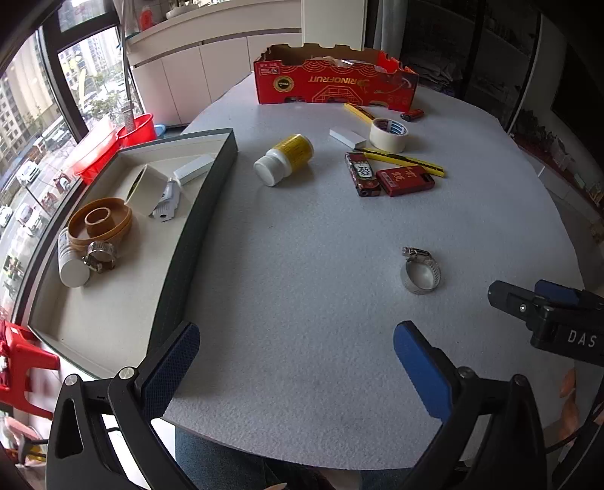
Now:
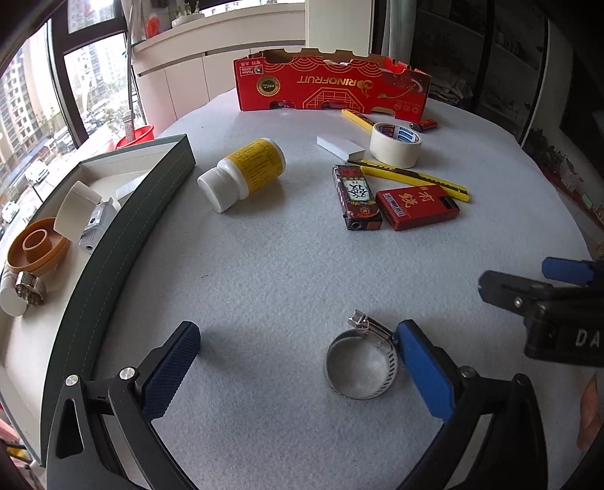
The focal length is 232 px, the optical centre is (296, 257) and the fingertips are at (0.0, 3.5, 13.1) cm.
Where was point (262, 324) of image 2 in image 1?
[315, 252]
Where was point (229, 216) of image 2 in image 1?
[277, 189]
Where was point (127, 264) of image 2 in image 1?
[205, 225]
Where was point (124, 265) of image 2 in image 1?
[203, 226]
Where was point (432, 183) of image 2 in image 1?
[415, 164]
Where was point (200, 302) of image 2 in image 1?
[271, 243]
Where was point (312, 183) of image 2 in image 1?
[331, 165]
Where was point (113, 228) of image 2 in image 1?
[199, 198]
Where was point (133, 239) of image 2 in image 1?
[208, 207]
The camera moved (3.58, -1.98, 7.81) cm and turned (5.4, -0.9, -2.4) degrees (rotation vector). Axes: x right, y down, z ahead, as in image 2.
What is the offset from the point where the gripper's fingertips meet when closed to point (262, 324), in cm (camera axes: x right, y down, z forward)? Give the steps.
In image 1: (315, 252)
Lens distortion: small
Without the rotation = (315, 252) rotated by (-5.4, 0.9, 2.4) degrees = (318, 275)
Shift in x = 318 − 262 = 56 px
Pixels from centre = 318 − 296 = 22 px
Depth = (focal length × move right − pixels from centre × move ahead) ÷ shift = (232 × 3.58 − 22 × 7.81) ÷ 56 = (830.56 − 171.82) ÷ 56 = 658.74 ÷ 56 = 11.8 cm
Right of the camera = (x − centre x) × depth ÷ focal length = (262 − 296) × 11.8 ÷ 232 = -1.7 cm
Down from the camera = (y − centre y) × depth ÷ focal length = (324 − 257) × 11.8 ÷ 232 = 3.4 cm
From the fingertips = (right, down, depth) − fingertips = (-1.7, 3.4, 11.8) − (0.0, 3.5, 13.1) = (-1.7, -0.1, -1.3) cm
Between the fingers? yes
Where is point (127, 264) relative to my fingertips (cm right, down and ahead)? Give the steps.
In image 1: (205, 225)
Lens distortion: too large to triangulate
Depth ≈ 12.9 cm
Right of the camera ≈ -11.6 cm
Down from the camera ≈ 0.5 cm
From the fingertips = (right, down, depth) − fingertips = (-11.6, 0.5, 12.9) − (0.0, 3.5, 13.1) = (-11.6, -3.0, -0.2) cm
Between the fingers? no
